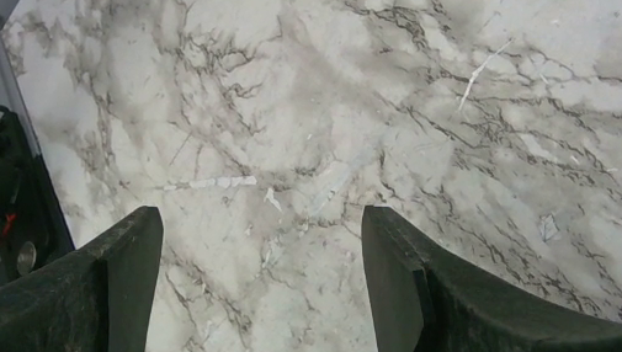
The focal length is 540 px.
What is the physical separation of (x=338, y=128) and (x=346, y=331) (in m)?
0.113

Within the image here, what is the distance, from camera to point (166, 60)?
0.425 m

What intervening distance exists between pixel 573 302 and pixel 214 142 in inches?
9.45

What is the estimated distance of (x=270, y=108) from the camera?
13.65 inches

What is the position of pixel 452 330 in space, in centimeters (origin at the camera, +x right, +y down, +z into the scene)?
(2.0, 2.2, 7.7)

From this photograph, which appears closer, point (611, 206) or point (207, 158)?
point (611, 206)

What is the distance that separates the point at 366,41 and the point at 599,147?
0.139 m

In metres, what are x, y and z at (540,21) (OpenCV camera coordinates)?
(0.110, -0.075, 0.258)

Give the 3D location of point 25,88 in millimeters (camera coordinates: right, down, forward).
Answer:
(-313, -96, 564)

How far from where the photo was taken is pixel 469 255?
25.5 cm

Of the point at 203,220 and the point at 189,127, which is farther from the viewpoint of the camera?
the point at 189,127

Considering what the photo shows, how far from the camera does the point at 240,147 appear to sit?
356 millimetres

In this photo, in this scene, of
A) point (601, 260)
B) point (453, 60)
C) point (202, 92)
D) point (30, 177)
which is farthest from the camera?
point (30, 177)

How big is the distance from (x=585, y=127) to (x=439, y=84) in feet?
0.244

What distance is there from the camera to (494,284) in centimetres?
9.1

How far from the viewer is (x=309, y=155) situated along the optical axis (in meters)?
0.321

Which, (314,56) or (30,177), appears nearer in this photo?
(314,56)

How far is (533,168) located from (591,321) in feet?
0.614

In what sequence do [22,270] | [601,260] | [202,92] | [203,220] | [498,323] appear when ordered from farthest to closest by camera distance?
[22,270] → [202,92] → [203,220] → [601,260] → [498,323]

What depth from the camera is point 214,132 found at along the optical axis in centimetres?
37.4

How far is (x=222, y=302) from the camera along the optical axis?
1.105ft

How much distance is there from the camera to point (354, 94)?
1.021ft

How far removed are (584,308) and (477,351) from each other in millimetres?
183
